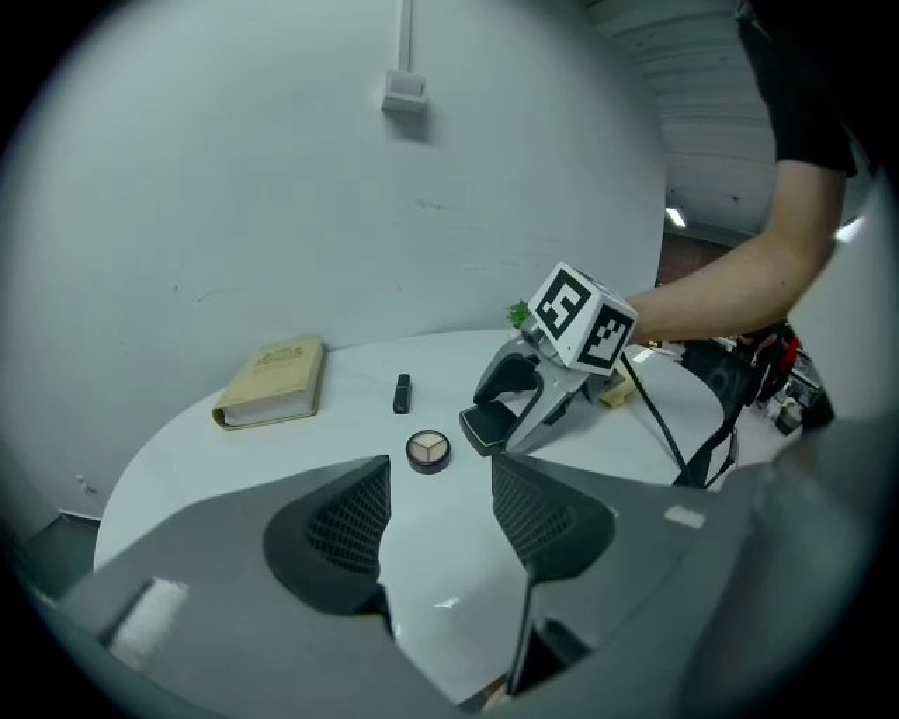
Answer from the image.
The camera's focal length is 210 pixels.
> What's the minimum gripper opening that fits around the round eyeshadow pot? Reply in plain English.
0.047 m
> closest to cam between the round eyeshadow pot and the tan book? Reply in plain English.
The round eyeshadow pot is nearer the lens.
